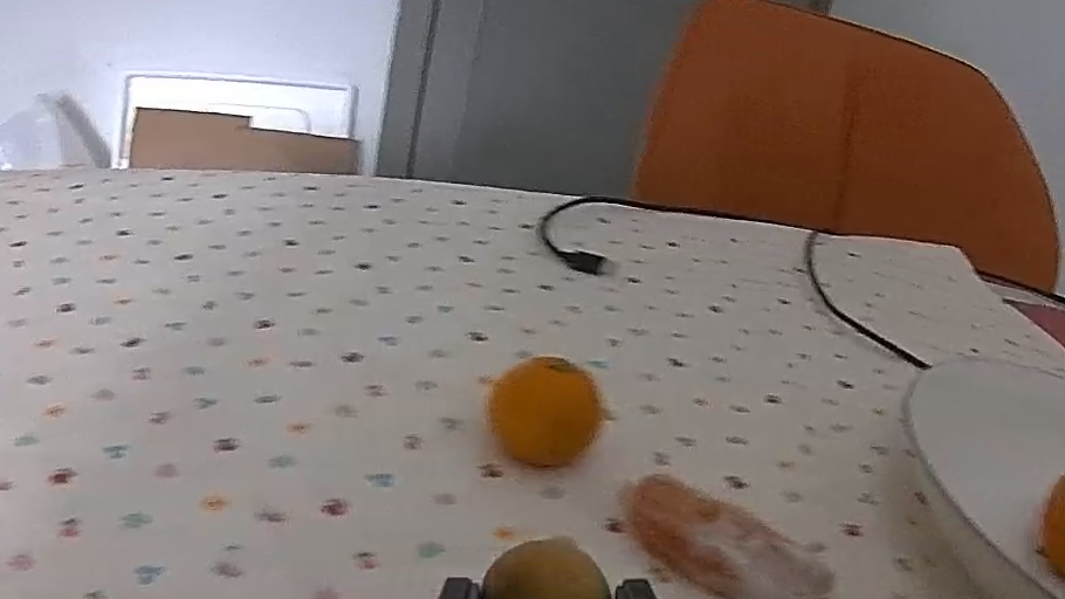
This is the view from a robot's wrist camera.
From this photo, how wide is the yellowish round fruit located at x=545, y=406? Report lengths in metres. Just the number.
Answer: 0.037
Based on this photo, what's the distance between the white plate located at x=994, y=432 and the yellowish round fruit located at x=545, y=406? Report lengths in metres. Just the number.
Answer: 0.206
